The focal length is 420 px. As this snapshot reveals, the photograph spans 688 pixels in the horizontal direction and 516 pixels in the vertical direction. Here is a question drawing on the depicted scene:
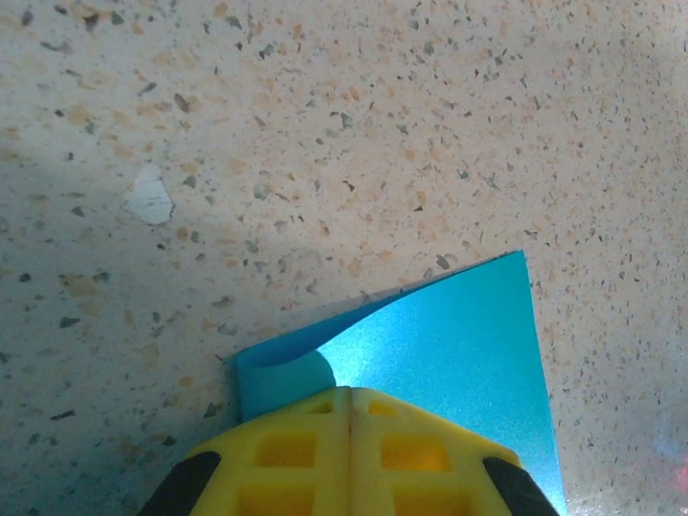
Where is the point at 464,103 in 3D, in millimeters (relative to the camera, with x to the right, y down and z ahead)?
(35, -44, 119)

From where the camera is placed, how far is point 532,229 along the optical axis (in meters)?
0.134

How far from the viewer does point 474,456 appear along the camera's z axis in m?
0.063

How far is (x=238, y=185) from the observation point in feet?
0.275

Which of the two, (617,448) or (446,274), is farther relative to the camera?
(617,448)

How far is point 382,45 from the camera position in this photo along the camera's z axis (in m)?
0.104

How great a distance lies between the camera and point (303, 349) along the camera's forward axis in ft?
0.291

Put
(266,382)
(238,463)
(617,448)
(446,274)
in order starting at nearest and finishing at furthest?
(238,463)
(266,382)
(446,274)
(617,448)

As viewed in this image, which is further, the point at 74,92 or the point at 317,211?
the point at 317,211

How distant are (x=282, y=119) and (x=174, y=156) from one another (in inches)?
0.95

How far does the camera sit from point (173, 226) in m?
0.077

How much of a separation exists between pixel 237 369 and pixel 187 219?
0.100 ft

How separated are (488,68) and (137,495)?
0.137m

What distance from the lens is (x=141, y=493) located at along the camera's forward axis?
73 mm

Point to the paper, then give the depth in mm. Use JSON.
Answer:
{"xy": [452, 344], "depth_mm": 111}

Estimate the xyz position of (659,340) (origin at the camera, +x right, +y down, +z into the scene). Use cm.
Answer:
(13.6, 3.6, 17.8)

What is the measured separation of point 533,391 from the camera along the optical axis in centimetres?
12.9

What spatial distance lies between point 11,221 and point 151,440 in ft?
0.141
